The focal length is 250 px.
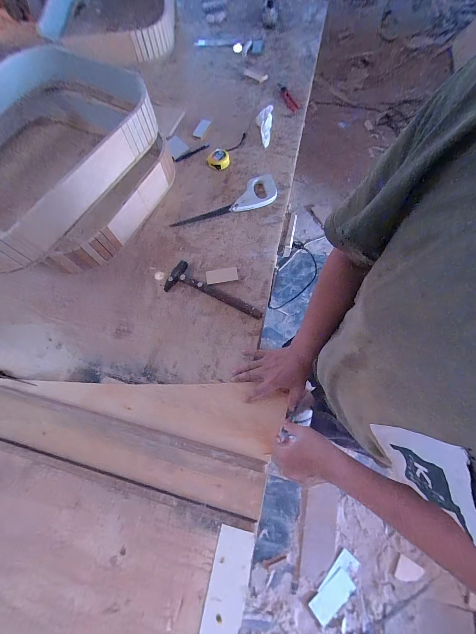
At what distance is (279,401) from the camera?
56.5cm

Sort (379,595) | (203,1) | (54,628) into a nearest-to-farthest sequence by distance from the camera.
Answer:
(54,628) → (203,1) → (379,595)

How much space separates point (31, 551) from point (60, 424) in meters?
0.242

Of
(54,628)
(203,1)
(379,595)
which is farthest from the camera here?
(379,595)

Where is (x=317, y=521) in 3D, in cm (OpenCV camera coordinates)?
(35.1, 90.7, 111.4)

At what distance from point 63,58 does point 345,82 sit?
1.709m

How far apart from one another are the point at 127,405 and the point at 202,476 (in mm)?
233

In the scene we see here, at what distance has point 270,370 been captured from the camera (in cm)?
55.5

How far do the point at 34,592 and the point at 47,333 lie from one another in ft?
1.771

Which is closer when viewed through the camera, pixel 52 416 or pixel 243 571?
pixel 243 571

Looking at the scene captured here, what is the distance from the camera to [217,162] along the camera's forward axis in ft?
2.665

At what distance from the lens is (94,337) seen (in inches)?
26.46

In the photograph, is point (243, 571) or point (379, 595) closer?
point (243, 571)

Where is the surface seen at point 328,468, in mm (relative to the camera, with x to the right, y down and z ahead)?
(155, 259, 429)

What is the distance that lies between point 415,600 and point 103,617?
1241mm

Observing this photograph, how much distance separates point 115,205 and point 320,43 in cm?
114.2

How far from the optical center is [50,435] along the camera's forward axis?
0.564 m

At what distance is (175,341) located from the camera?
658mm

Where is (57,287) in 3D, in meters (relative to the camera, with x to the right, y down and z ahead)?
(-0.514, -0.083, 0.716)

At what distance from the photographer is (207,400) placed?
1.920ft

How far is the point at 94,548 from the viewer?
51.0 cm

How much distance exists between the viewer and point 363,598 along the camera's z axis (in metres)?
1.009
